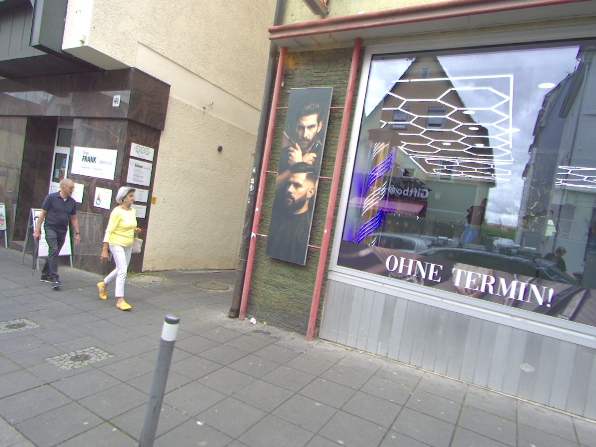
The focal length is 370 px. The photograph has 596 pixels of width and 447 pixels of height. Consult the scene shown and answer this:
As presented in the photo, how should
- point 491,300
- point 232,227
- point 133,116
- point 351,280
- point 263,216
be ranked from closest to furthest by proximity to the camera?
point 491,300 → point 351,280 → point 263,216 → point 133,116 → point 232,227

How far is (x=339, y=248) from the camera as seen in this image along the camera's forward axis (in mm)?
4425

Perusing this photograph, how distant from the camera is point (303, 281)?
458 centimetres

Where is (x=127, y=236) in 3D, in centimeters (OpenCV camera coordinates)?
(-238, 17, 507)

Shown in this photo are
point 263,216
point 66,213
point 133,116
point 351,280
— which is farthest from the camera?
point 133,116

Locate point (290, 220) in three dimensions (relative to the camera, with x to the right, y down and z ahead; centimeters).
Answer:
(-9, -4, 461)

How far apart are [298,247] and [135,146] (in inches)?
162

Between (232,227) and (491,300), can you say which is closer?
(491,300)

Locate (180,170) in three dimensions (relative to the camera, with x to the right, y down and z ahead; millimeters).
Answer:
(-2504, -1088, 7809)

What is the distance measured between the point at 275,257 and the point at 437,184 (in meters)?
9.45

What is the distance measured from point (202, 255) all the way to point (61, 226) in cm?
338

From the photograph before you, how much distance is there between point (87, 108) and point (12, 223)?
3.72m

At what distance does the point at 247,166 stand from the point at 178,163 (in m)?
2.27

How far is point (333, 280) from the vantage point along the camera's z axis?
175 inches

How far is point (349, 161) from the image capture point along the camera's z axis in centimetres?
438

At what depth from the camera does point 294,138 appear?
4667 mm

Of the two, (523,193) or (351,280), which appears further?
(523,193)

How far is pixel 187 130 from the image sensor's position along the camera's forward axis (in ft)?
25.7

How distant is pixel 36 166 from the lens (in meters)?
8.78

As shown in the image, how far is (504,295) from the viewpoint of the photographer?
3569 millimetres

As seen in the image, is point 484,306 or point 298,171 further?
point 298,171

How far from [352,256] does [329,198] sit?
2.38 ft

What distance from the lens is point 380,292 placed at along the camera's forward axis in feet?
13.5
